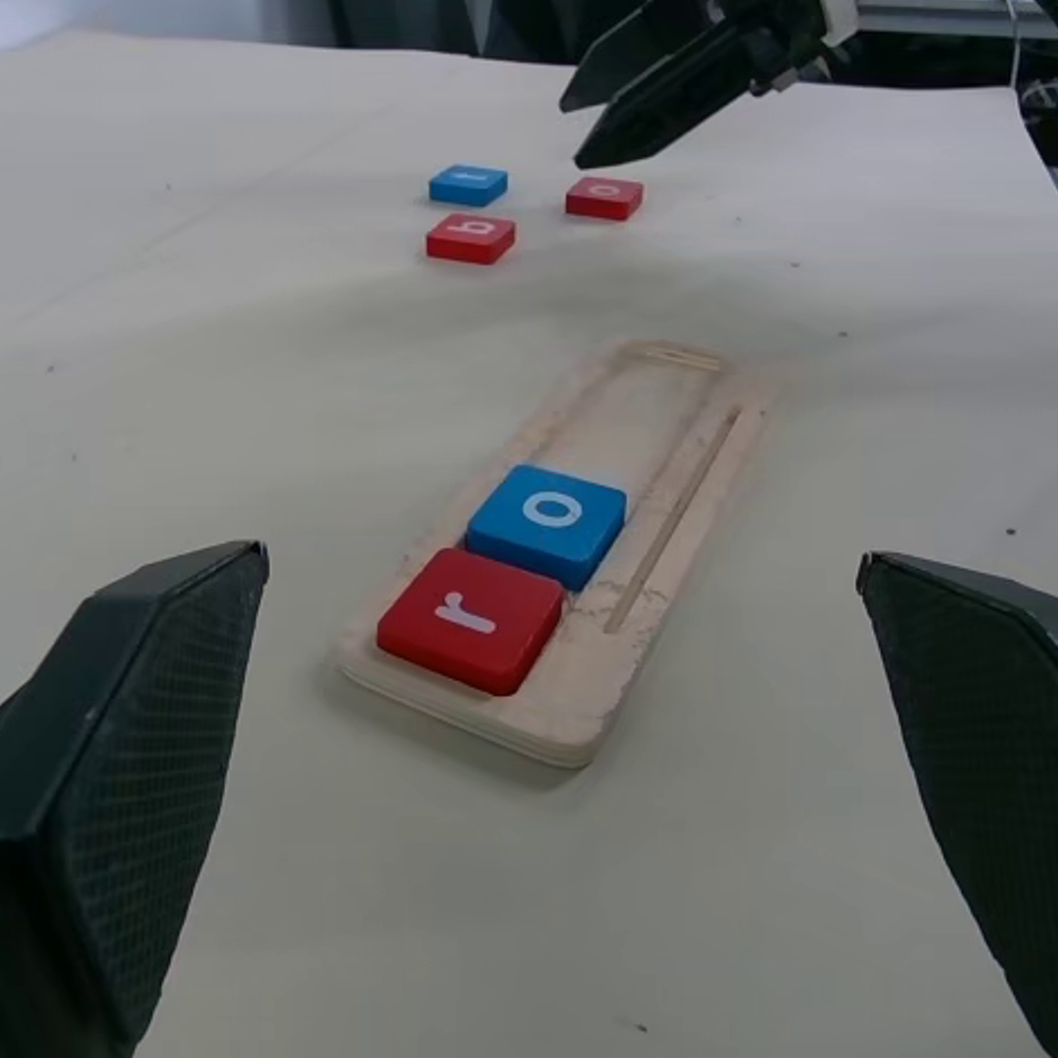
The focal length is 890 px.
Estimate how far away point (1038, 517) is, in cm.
25.4
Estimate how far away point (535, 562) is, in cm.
21.6
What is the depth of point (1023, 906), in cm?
7.2
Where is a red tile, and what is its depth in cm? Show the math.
Position in the image: (475, 618)
Opposite edges: (406, 591), (542, 645)
Size in the image = √((542 − 406)² + (645 − 591)²) = 146 px
Physical size ≈ 3.4 cm
Depth = focal length × physical size ÷ size in the image = 890 × 3.4 ÷ 146 = 20.7 cm
